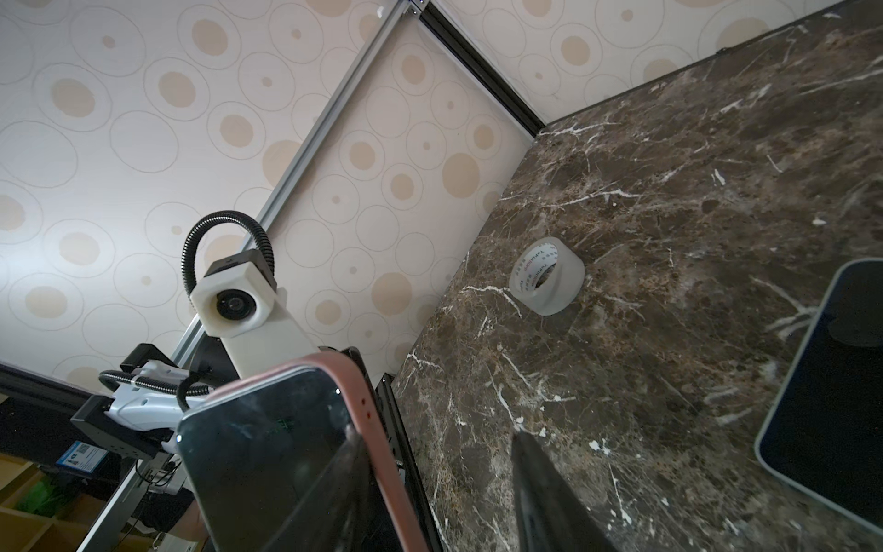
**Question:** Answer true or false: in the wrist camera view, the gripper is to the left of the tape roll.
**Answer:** true

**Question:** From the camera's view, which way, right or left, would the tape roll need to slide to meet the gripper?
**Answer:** left

